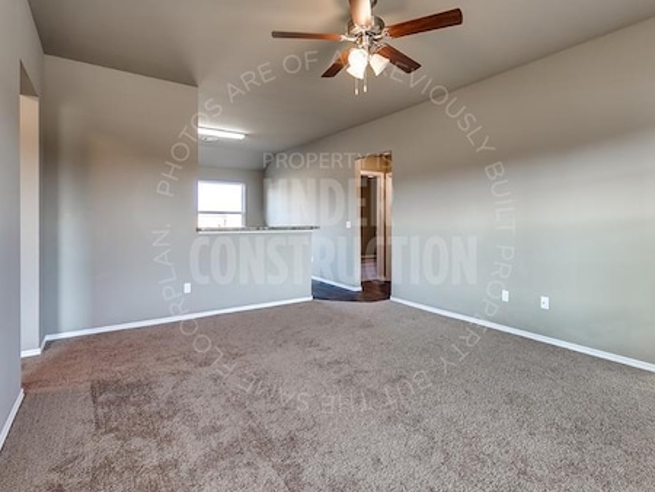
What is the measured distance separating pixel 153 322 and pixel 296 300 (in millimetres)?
1786

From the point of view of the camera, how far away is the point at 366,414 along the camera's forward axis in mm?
2156

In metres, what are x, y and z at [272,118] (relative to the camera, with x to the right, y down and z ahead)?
(-0.79, -1.86, 5.27)

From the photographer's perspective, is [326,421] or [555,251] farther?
[555,251]

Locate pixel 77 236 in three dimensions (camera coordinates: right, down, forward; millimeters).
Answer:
(-2423, -100, 3617)

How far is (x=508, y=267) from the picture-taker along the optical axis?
3.73 meters

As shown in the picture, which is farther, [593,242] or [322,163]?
[322,163]

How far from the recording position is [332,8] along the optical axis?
252cm

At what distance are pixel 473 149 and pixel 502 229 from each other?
945mm

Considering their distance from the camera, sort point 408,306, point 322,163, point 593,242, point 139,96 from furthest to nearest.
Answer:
point 322,163 > point 408,306 > point 139,96 > point 593,242

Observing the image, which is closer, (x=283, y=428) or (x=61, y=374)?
(x=283, y=428)

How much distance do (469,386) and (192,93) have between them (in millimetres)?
3989

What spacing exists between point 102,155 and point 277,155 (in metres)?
4.60

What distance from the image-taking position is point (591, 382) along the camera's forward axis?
2555 millimetres

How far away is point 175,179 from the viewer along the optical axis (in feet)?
13.4

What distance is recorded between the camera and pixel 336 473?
1.65 m

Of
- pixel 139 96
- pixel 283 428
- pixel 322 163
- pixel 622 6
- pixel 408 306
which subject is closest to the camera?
pixel 283 428

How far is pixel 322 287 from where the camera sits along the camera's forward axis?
618cm

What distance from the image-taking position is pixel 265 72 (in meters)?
3.65

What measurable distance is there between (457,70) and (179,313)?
393 cm

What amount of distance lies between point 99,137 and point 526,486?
4.27m

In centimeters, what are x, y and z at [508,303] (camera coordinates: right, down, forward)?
(185, 58, 374)

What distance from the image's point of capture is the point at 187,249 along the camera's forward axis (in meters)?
4.20
